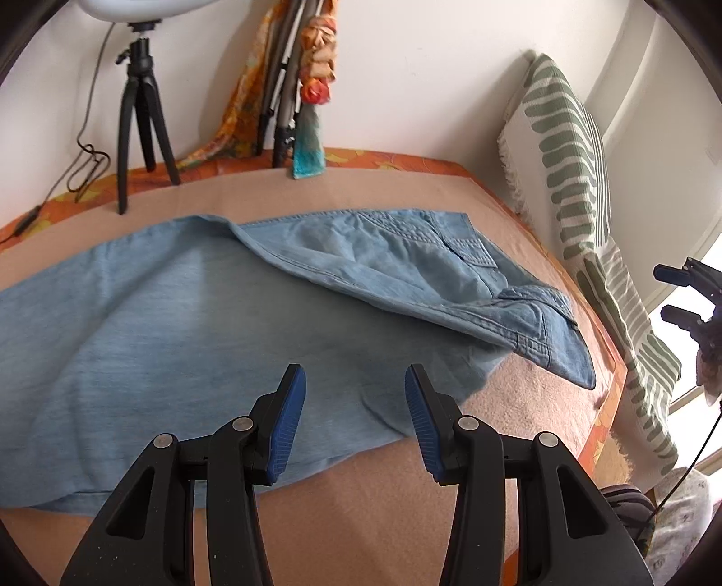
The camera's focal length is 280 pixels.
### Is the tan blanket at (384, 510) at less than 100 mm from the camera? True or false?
False.

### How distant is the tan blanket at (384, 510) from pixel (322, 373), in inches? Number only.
4.8

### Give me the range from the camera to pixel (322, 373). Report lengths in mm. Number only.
216

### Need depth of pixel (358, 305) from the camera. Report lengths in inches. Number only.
10.4

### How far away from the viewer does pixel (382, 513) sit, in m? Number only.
0.166

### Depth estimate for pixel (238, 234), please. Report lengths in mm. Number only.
288

